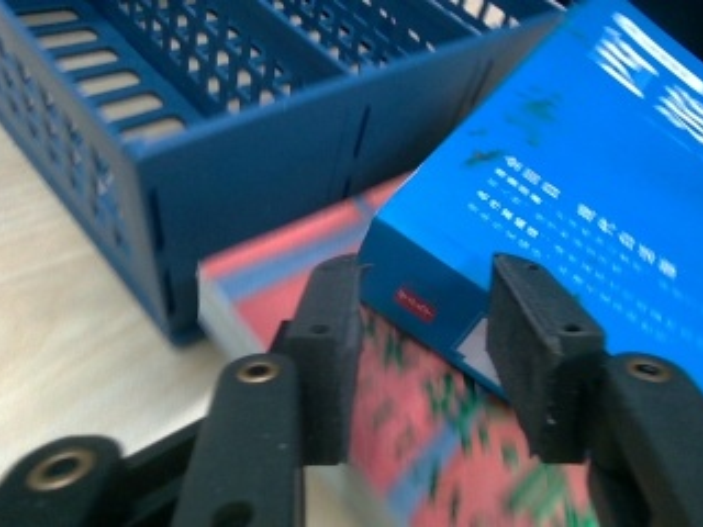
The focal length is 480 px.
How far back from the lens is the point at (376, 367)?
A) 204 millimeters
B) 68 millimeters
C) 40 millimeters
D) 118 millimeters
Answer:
D)
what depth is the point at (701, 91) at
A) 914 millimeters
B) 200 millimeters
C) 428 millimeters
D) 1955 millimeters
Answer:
B)
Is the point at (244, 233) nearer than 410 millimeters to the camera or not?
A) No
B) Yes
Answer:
B)
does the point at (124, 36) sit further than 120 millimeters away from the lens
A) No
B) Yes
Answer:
B)
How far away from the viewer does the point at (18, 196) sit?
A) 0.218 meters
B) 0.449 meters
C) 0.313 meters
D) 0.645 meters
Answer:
A)
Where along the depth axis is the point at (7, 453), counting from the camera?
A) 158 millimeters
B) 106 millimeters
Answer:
A)
